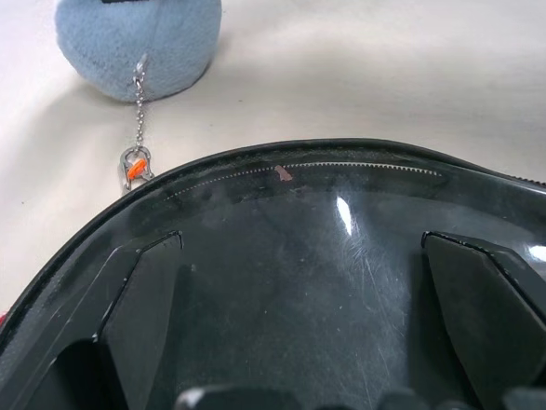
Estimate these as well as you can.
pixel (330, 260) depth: 4.1 inches
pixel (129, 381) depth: 2.6 inches
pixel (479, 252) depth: 3.0 inches
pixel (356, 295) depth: 3.9 inches
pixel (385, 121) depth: 6.0 inches
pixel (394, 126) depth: 5.9 inches
